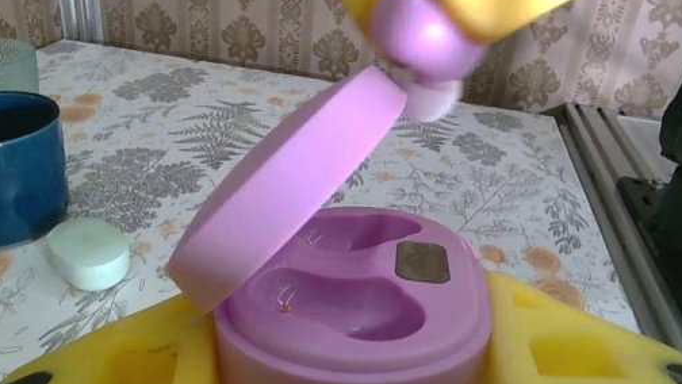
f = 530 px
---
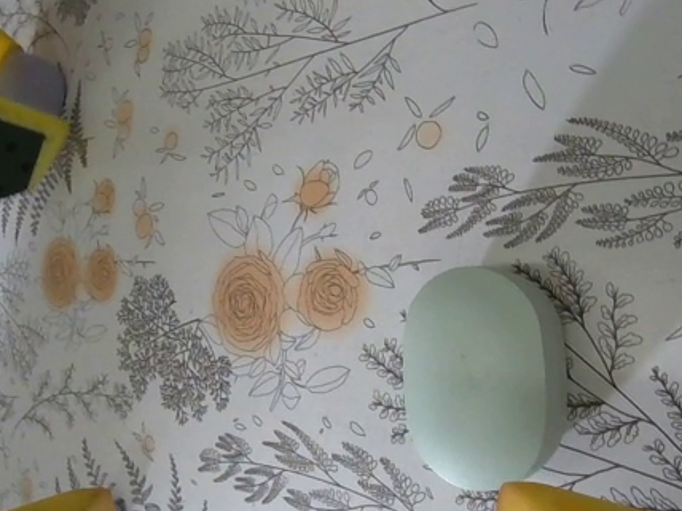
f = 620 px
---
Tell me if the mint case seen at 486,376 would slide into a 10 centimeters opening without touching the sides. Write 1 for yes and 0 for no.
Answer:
1
